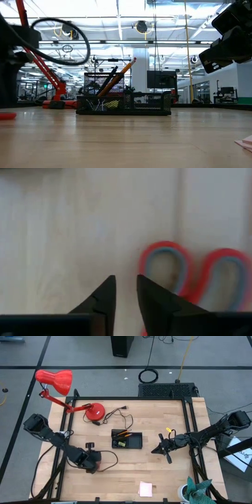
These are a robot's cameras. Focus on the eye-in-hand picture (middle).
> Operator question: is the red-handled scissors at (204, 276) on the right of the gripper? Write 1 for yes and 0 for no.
1
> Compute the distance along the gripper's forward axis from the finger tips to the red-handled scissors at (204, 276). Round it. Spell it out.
one centimetre
